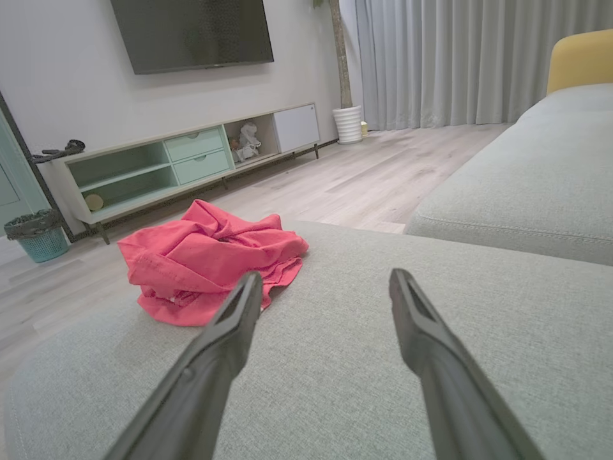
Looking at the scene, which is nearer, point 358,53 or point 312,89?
point 312,89

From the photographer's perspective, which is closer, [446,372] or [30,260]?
[446,372]

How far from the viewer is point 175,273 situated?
325 mm

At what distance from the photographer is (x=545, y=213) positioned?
1.578 feet

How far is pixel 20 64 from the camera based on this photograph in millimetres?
1734

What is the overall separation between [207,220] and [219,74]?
8.405 feet

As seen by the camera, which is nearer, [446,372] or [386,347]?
[446,372]

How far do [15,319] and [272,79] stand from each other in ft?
8.47

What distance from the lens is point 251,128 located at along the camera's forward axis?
2.76 m

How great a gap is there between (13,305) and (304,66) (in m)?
2.98

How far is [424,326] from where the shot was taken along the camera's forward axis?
0.08 m

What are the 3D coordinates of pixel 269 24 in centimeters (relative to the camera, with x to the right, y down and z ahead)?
(-31.5, -178.1, 287.0)

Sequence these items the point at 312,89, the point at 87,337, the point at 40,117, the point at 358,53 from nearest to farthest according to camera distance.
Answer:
the point at 87,337 < the point at 40,117 < the point at 312,89 < the point at 358,53

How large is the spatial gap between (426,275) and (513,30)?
361.8 cm

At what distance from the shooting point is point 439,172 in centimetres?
196.7

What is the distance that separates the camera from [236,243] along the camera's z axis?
397mm

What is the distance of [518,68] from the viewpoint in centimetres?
293.9

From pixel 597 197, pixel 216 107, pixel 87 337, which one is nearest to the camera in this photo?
pixel 87 337

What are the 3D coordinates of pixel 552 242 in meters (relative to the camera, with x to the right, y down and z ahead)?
(0.371, 0.018, 0.451)

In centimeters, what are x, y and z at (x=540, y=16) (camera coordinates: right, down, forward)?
(204.0, -187.0, 269.9)

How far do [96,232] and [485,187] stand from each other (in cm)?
231.6

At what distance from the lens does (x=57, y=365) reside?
344mm

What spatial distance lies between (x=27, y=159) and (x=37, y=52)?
58.3 centimetres
